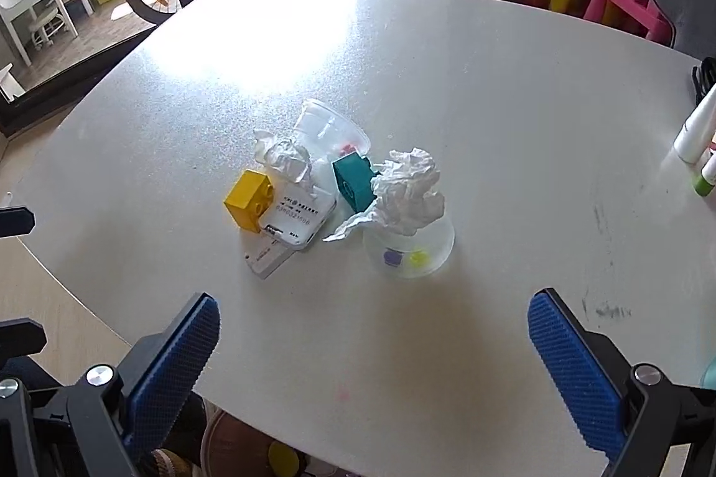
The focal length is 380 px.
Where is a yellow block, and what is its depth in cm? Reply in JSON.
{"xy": [248, 201], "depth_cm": 24.9}
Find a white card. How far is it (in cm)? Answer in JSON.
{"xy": [296, 217], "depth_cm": 25.4}
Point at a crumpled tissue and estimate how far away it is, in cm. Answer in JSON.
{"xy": [410, 190], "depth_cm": 21.1}
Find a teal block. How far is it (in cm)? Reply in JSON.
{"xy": [352, 180], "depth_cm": 25.2}
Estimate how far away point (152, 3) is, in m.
1.36
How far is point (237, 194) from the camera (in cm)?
25.2
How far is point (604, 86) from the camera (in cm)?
34.1
